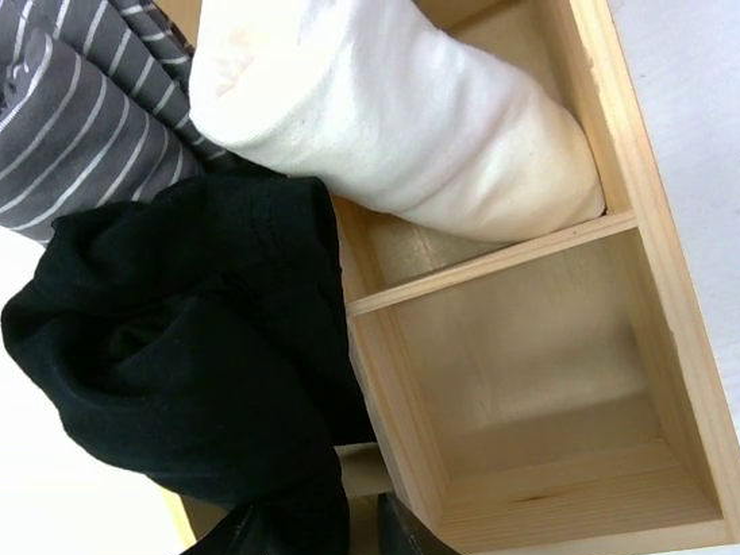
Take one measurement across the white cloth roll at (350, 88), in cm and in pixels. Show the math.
Actual span ≈ 9.9 cm
Edges: (200, 28), (600, 188)
Apparent span = √((600 - 200)² + (188 - 28)²) = 431 px
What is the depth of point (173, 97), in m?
0.120
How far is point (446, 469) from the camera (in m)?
0.180
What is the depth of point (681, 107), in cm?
14.6
